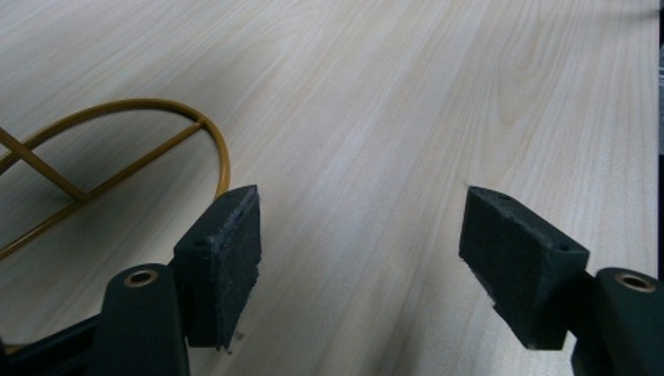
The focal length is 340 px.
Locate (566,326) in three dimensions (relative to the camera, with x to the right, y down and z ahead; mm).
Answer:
(49, 29, 71)

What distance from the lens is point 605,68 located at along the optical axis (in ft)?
0.668

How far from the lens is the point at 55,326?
0.150 meters

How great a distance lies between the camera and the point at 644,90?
0.191m

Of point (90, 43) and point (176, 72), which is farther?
point (90, 43)

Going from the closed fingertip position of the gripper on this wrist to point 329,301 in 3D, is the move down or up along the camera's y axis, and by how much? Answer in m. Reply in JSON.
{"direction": "down", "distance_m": 0.040}

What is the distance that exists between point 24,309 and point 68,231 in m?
0.040

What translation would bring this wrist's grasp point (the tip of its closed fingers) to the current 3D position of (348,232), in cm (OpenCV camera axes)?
(-0.2, 1.3, 4.7)

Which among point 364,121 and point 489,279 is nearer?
point 489,279

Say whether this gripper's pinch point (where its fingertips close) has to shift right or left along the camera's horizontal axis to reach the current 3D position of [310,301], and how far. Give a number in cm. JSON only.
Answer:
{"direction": "left", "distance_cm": 1.9}

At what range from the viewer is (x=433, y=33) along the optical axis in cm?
24.2

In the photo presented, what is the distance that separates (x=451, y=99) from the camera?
0.203 metres

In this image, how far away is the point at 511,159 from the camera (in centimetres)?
17.4

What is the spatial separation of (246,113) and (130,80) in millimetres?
108

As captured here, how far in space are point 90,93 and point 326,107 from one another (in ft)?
0.591

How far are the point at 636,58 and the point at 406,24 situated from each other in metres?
0.145

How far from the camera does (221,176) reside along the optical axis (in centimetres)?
18.5

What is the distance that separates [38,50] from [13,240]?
20.7cm

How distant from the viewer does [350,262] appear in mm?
152

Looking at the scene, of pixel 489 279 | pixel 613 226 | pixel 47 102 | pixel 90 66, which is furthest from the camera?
pixel 90 66

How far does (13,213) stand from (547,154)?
0.292 metres

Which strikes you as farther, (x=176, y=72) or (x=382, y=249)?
(x=176, y=72)

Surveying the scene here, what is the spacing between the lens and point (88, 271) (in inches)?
6.46

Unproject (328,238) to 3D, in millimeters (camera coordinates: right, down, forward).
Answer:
(-2, 24, 160)

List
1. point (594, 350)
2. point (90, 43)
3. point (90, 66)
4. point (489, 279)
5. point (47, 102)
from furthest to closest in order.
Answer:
point (90, 43) → point (90, 66) → point (47, 102) → point (489, 279) → point (594, 350)

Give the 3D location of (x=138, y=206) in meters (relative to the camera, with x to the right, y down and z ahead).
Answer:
(-0.105, 0.010, 0.183)

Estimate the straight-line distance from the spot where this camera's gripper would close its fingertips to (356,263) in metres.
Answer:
0.046
